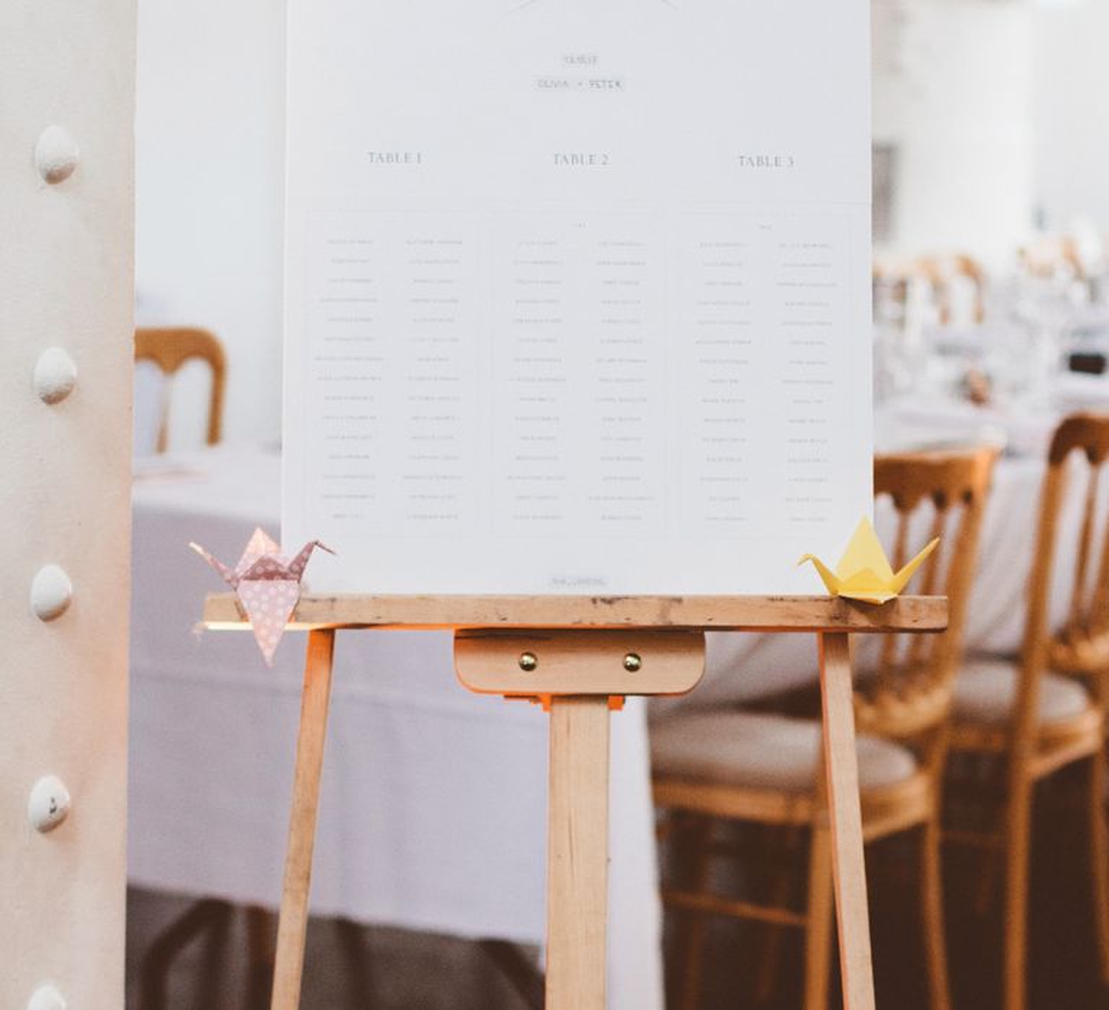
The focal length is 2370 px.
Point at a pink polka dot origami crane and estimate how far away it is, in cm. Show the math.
Location: (266, 586)
Edge pixels: (259, 528), (272, 665)
Size in the image = √((272 - 259)² + (665 - 528)²) = 138 px
True size ≈ 11.4 cm
Distance = focal length × true size / size in the image = 2370 × 11.4 / 138 = 195.8 cm
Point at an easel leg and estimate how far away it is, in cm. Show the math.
Location: (302, 820)
Edge pixels: (285, 1007), (325, 629)
Size in the image = √((325 - 285)² + (1007 - 629)²) = 380 px
True size ≈ 32.6 cm
Distance = focal length × true size / size in the image = 2370 × 32.6 / 380 = 203.3 cm
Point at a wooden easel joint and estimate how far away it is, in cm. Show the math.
Location: (579, 662)
Edge pixels: (455, 662), (703, 662)
Size in the image = 703 - 455 = 248 px
True size ≈ 21.4 cm
Distance = focal length × true size / size in the image = 2370 × 21.4 / 248 = 204.5 cm
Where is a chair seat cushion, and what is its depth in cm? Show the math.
Location: (764, 751)
Edge pixels: (651, 742), (914, 765)
Size in the image = √((914 - 651)² + (765 - 742)²) = 264 px
True size ≈ 33.1 cm
Distance = focal length × true size / size in the image = 2370 × 33.1 / 264 = 297.1 cm
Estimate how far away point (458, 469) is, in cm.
201.7
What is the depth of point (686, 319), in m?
2.024
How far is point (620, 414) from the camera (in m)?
2.023
